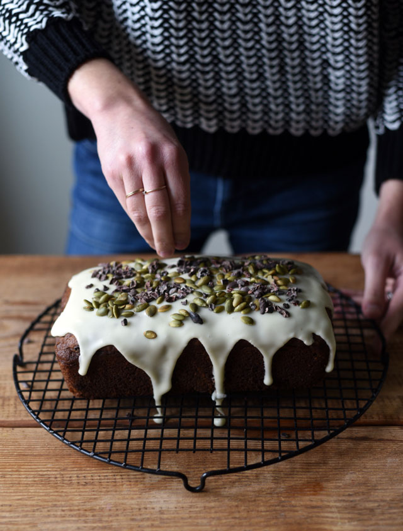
A straight line from the denim jeans at 225,208 to the brown cake at 194,328 would be eleven inches long.
The direct distance between the white icing glaze at 205,333 and the wire cooling rack at 194,413 works out to three inches.
The depth of the white icing glaze is twenty-six inches.
Seen from the camera, the brown cake at 194,328 lies at a depth of twenty-six inches.
The distance from the camera to the spot at 83,387 is twenty-seven inches.
When the wire cooling rack at 194,413 and the denim jeans at 225,208 are compared by distance to the camera, the closer is the wire cooling rack.
From where the picture was taken, the spot at 8,92 is about forty-nine inches away.
